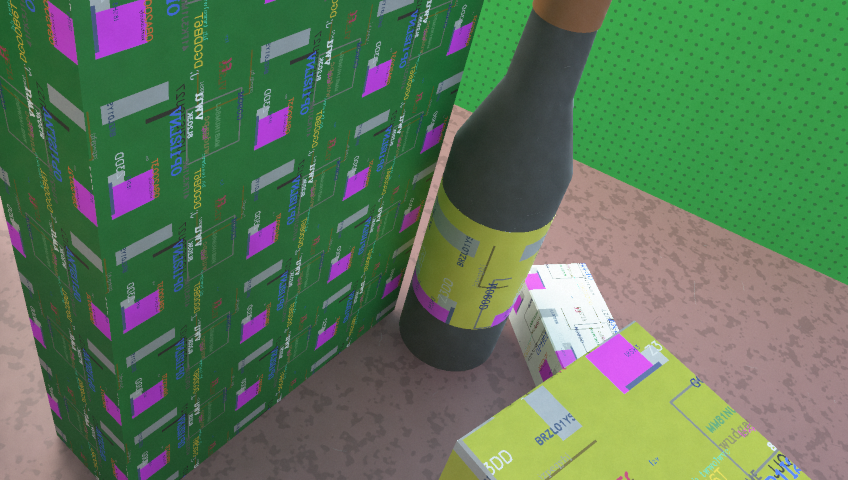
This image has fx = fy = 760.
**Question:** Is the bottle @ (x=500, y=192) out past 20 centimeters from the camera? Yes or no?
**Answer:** yes

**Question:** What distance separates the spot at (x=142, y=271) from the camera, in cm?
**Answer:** 24.3 centimeters

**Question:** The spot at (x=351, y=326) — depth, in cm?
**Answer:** 42.0 centimeters

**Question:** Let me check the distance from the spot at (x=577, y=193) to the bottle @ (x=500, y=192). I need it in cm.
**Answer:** 25.5 centimeters

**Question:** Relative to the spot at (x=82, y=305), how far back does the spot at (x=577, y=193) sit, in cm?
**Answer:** 33.1 centimeters

